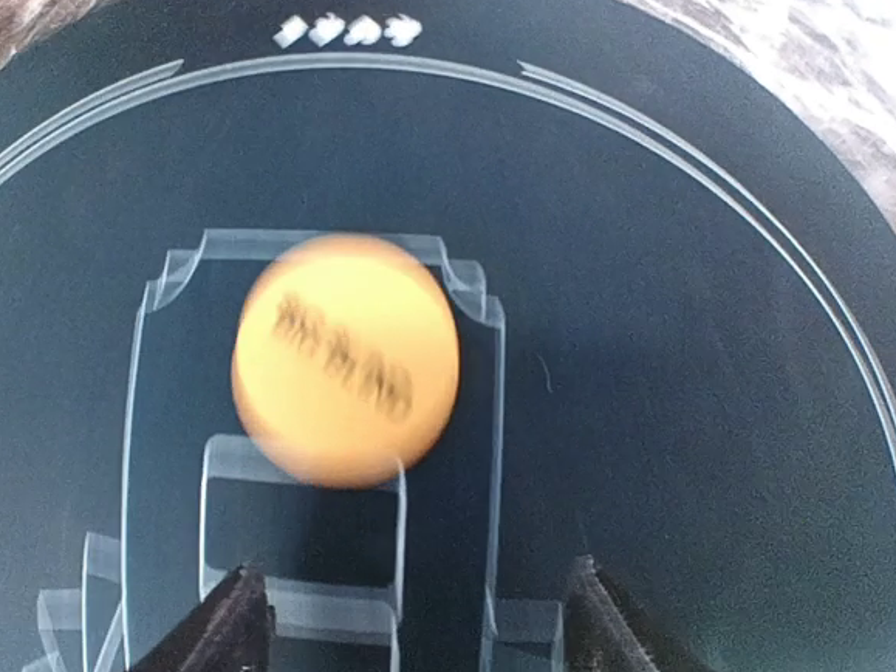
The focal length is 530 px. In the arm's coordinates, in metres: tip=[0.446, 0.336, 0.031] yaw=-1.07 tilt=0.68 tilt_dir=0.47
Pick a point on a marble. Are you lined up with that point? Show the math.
Marble: at (827, 37)
Going straight down, the gripper lands at: (416, 579)
Error right in the picture ~ 0.167 m
Error up in the picture ~ 0.175 m
Picture right, in the arm's axes = (cos(yaw), sin(yaw)) = (cos(-1.07), sin(-1.07)) = (0.480, -0.877)
Picture up, in the arm's axes = (-sin(yaw), cos(yaw)) = (0.877, 0.480)
Move = error right * picture right + error up * picture up = 0.167 * (0.480, -0.877) + 0.175 * (0.877, 0.480) = (0.234, -0.062) m
New position = tip + move = (0.446, 0.336) + (0.234, -0.062) = (0.680, 0.274) m
Distance to move = sqrt(0.234**2 + (-0.062)**2) = 0.242 m
Lined up (within 0.02 m)? 0.242 >= 0.02, so no
